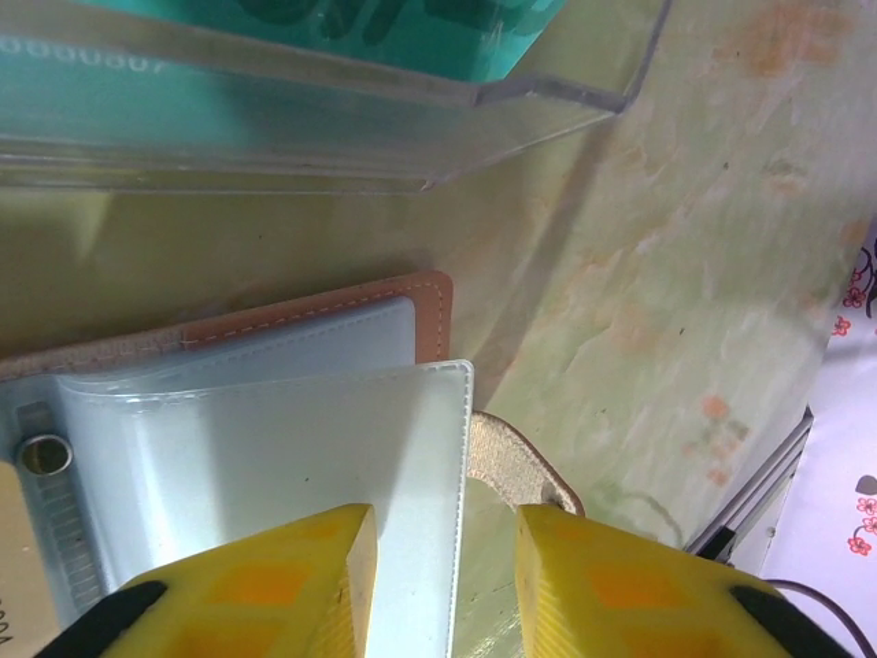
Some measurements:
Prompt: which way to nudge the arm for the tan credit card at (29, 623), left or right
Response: left

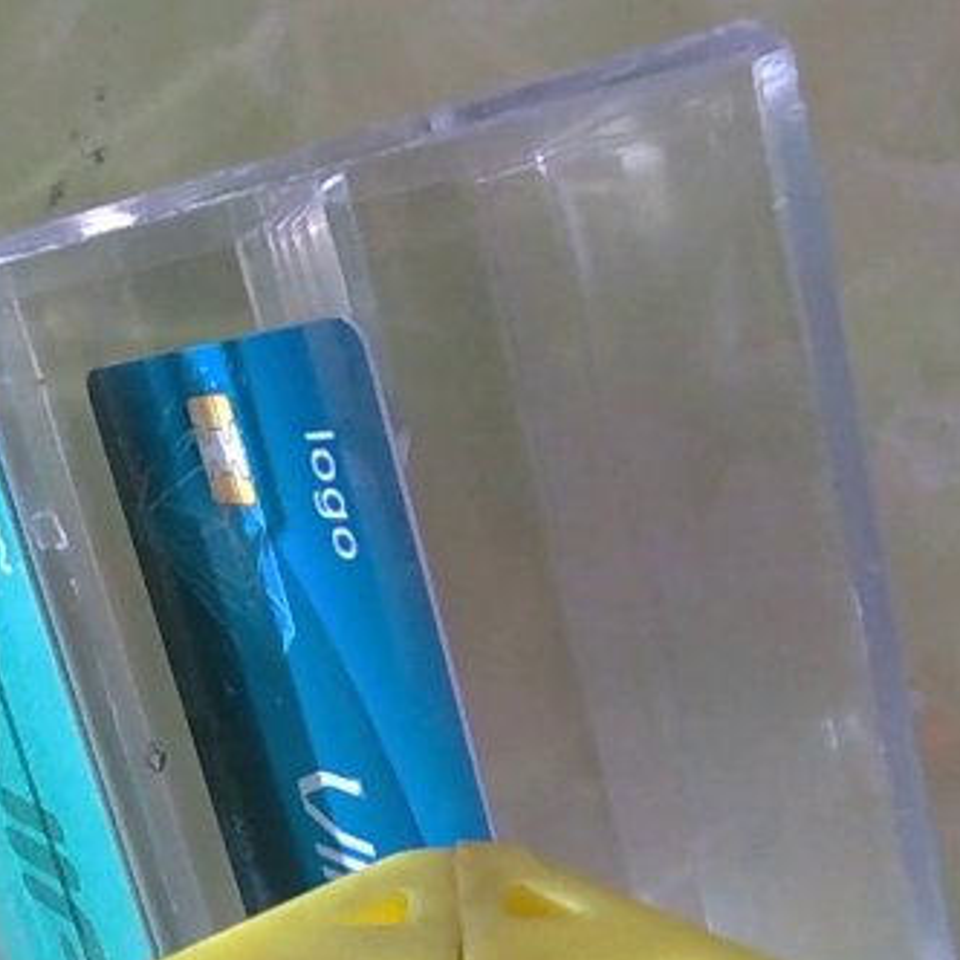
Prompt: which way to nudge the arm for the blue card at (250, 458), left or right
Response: left

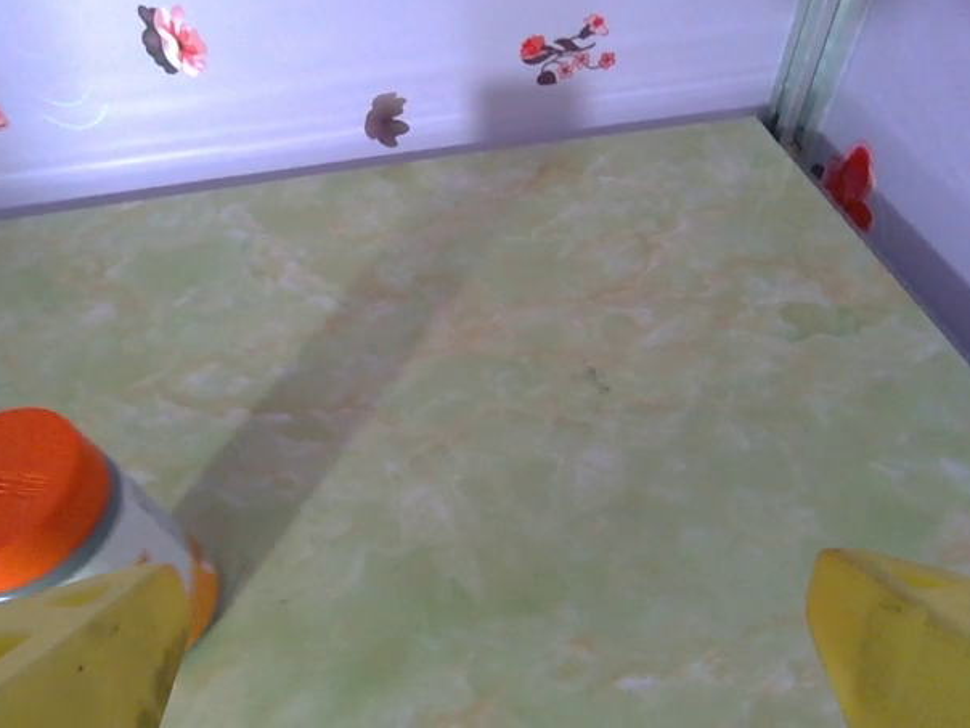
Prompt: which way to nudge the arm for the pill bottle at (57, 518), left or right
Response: left

